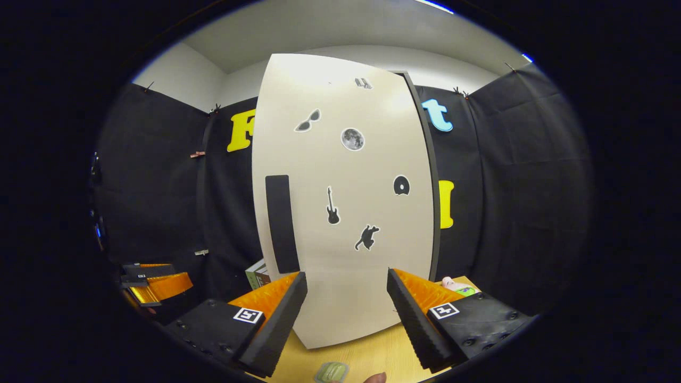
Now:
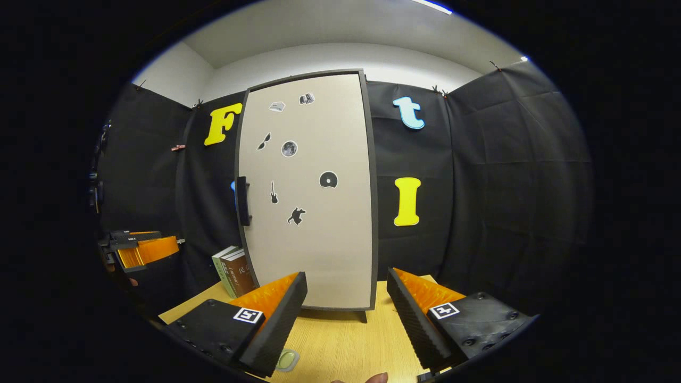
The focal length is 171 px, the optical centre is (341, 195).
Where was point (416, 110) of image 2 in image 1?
[443, 113]
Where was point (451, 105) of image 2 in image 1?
[474, 107]
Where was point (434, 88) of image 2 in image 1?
[455, 90]
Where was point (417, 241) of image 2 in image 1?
[453, 243]
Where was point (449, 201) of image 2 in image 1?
[479, 203]
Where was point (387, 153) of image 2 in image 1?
hidden
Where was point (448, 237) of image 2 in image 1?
[479, 239]
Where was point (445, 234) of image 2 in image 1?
[475, 236]
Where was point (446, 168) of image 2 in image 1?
[475, 169]
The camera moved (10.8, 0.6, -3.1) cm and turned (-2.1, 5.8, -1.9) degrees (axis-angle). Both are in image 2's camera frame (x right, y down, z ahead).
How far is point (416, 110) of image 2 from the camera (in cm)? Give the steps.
Same point in image 1: (443, 113)
Lens distortion: too large to triangulate
Estimated depth ≈ 97.6 cm
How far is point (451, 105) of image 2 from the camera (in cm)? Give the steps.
Same point in image 1: (474, 107)
Lens distortion: too large to triangulate
Estimated depth ≈ 93.3 cm
